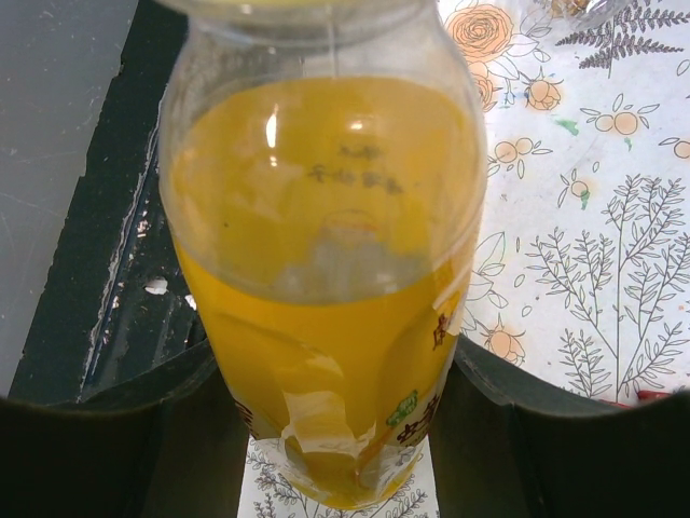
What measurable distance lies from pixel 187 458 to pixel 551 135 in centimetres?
23.0

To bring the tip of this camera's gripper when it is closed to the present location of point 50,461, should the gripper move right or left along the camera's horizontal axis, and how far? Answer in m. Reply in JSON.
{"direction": "left", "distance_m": 0.031}

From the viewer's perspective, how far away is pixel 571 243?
0.693 feet

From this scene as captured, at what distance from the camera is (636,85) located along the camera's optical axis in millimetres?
221

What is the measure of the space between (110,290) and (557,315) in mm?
264

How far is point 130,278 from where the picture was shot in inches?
10.75

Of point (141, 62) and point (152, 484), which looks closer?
point (152, 484)

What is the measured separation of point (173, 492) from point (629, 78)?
273 mm

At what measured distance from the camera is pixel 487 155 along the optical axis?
0.759ft

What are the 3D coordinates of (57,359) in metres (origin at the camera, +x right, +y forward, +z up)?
(-0.185, 0.270, -0.062)

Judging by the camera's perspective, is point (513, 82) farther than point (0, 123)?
No

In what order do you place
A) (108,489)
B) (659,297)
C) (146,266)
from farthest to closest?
(146,266)
(659,297)
(108,489)

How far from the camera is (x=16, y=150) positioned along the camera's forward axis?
32.2 cm

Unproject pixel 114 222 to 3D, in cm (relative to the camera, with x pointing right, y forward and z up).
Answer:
(-15.5, 28.3, 2.8)

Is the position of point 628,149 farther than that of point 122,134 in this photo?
No

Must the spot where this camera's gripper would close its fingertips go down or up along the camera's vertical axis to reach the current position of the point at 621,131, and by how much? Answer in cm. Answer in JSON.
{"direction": "up", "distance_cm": 8.8}

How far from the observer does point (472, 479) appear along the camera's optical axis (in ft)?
0.278

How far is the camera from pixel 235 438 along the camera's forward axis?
0.361ft

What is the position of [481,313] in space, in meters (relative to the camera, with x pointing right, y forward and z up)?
(0.069, 0.214, -0.025)

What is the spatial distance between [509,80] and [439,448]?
0.687 feet

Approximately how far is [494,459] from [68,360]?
28.2cm

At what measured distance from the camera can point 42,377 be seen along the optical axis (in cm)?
26.9

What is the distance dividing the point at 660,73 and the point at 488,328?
6.37 inches

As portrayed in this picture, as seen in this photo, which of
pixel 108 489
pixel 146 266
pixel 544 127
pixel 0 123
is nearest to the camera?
pixel 108 489

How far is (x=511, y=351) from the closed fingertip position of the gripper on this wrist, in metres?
0.104

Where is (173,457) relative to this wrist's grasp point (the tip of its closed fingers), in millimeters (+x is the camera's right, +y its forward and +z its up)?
(-28, -79, -13)

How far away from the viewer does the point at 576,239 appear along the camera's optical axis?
21.1 cm
